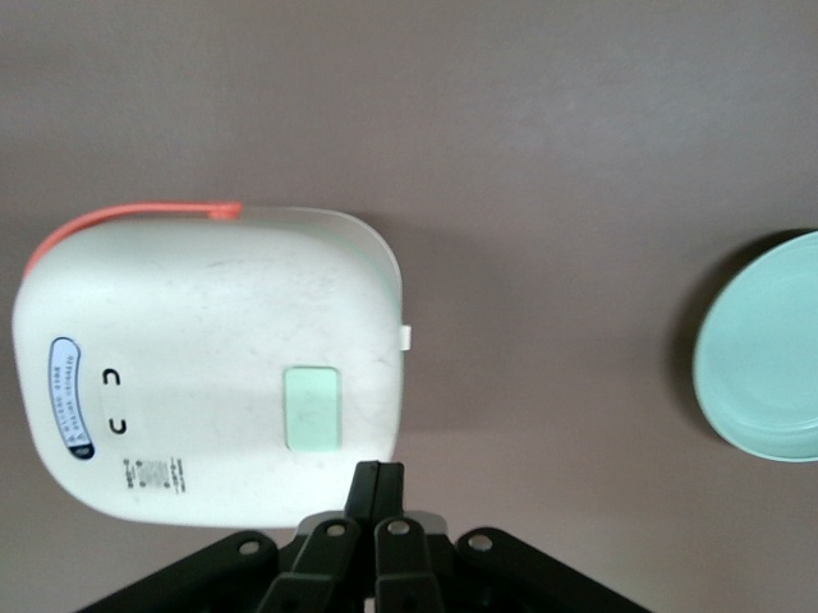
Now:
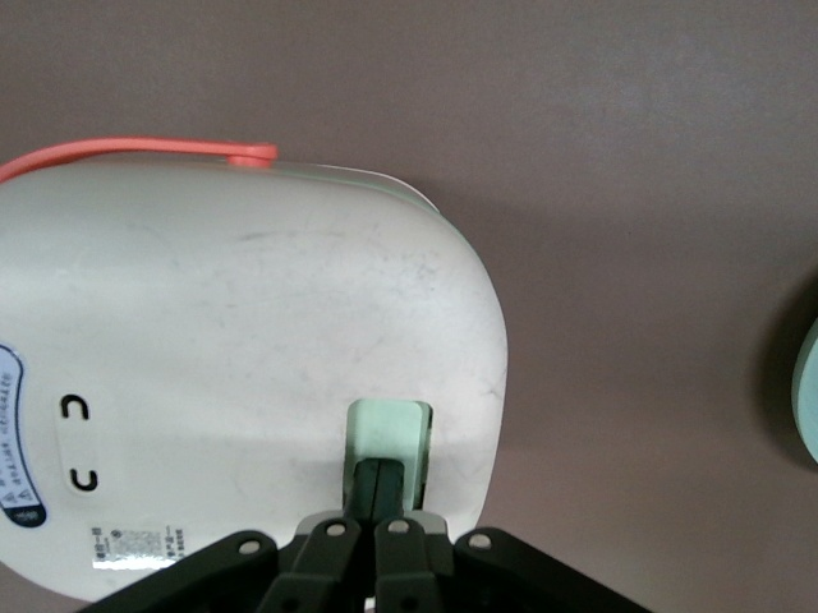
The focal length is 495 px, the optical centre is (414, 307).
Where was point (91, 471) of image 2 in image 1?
[122, 420]
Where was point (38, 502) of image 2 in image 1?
[89, 442]
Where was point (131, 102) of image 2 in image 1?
[149, 166]
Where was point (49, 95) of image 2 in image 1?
[89, 164]
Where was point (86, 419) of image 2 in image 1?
[118, 384]
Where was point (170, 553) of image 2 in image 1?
[174, 477]
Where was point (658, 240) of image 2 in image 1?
[570, 252]
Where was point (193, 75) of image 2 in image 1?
[194, 144]
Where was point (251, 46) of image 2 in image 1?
[236, 120]
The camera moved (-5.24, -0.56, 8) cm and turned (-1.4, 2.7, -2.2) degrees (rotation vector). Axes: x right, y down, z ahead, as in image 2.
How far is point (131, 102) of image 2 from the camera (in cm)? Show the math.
Match in image 1: (149, 166)
Lens distortion: small
Corrected for the turn = (149, 166) rotated by (1.4, -2.7, 2.2) degrees = (122, 138)
Shift in y = 138 - 102 = 36 px
Pixels from centre = 138 - 307 = -169 px
Depth = (focal length · move down - pixels from centre · move ahead) / shift = (495 · (-0.56) - (-169) · 8) / 36 = (-277.2 - (-1352)) / 36 = 1074.8 / 36 = 29.9 cm
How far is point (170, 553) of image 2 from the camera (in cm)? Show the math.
Match in image 1: (174, 477)
Lens distortion: small
Corrected for the turn = (174, 477) rotated by (1.4, -2.7, 2.2) degrees = (140, 458)
Shift in y = 458 - 553 = -95 px
Pixels from centre = 458 - 307 = 151 px
Depth = (focal length · move down - pixels from centre · move ahead) / shift = (495 · (-0.56) - 151 · 8) / (-95) = (-277.2 - 1208) / (-95) = -1485.2 / (-95) = 15.6 cm
